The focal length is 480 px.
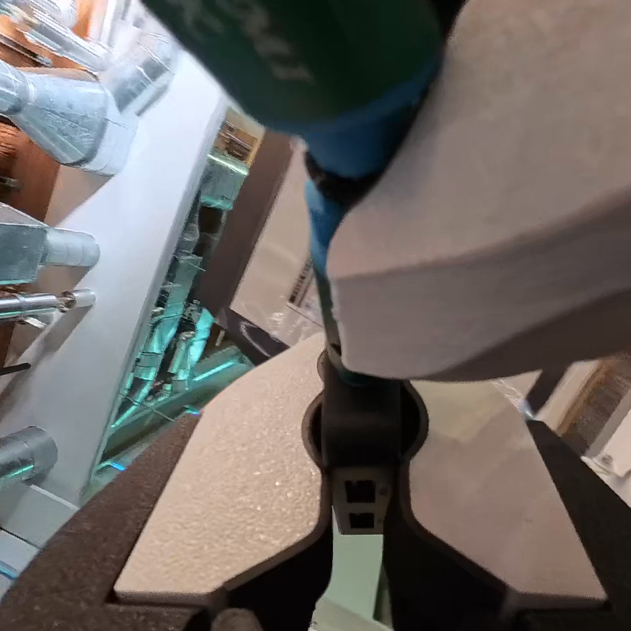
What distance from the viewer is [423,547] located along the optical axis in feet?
0.21

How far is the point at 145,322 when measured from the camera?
314.6 centimetres

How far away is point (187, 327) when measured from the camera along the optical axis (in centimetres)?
464.4

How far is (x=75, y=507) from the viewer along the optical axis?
127.16 inches

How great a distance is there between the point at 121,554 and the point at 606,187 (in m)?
0.07

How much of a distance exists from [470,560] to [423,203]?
0.05 metres

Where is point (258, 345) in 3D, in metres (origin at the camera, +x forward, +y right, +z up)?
(0.470, -0.051, -0.034)

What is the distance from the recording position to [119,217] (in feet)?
9.95

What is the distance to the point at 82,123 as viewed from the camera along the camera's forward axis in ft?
8.51

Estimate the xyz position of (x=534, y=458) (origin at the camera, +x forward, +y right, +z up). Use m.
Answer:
(0.079, 0.040, -0.026)

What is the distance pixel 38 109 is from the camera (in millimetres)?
2393

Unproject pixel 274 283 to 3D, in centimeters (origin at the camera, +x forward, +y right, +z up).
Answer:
(46.4, -3.5, 2.4)

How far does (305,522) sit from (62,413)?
3666 mm

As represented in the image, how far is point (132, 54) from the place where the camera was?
8.735 ft

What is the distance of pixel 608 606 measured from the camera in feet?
0.18
